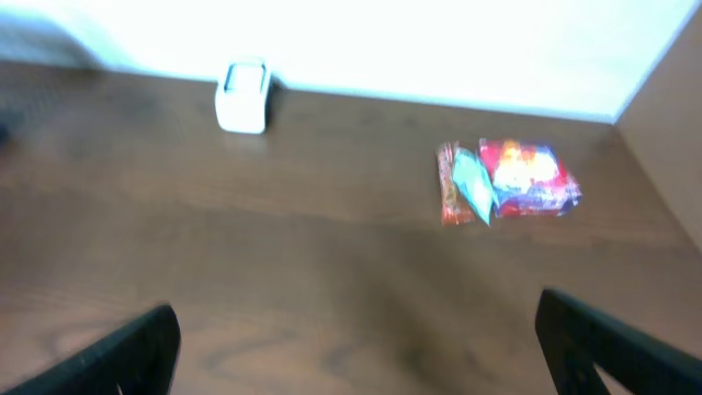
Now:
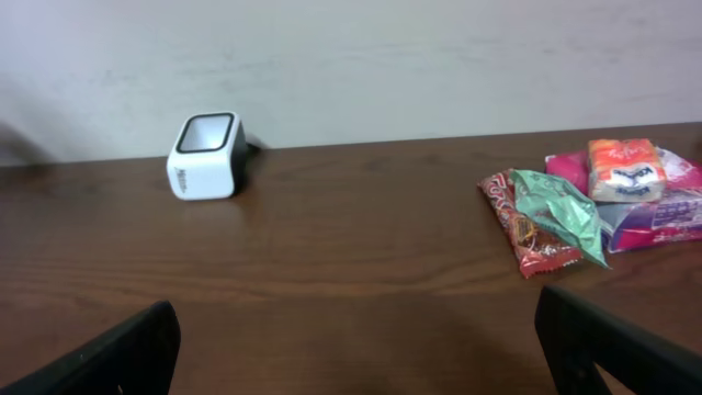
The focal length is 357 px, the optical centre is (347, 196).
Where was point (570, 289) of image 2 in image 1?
[464, 234]
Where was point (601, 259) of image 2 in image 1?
[487, 221]
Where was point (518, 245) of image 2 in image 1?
[444, 204]
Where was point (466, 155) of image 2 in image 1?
[436, 123]
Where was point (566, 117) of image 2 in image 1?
[518, 103]
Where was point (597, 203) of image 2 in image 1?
[494, 188]
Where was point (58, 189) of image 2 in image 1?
[120, 100]
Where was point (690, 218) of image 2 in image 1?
[541, 205]
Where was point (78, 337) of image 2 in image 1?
[182, 223]
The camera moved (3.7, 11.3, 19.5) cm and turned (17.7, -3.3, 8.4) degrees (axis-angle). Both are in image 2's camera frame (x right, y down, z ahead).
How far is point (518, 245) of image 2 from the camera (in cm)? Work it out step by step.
Match in image 1: (444, 204)
Lens distortion: small
Corrected for the turn = (444, 204) rotated by (-17.7, 3.3, -8.4) degrees = (481, 302)
Shift in y = 302 - 245 = 57 px
Pixels from centre = 302 - 196 = 106 px
Depth = (focal length * move down - pixels from centre * move ahead) / shift = (357 * 11.3 - 106 * 19.5) / 57 = (4034.1 - 2067) / 57 = 1967.1 / 57 = 34.5 cm
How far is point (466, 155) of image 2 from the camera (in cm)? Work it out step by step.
Match in image 1: (436, 123)
Lens distortion: small
Corrected for the turn = (436, 123) rotated by (-17.7, 3.3, -8.4) degrees = (453, 220)
Shift in y = 220 - 155 = 65 px
Pixels from centre = 220 - 196 = 24 px
Depth = (focal length * move down - pixels from centre * move ahead) / shift = (357 * 11.3 - 24 * 19.5) / 65 = (4034.1 - 468) / 65 = 3566.1 / 65 = 54.9 cm
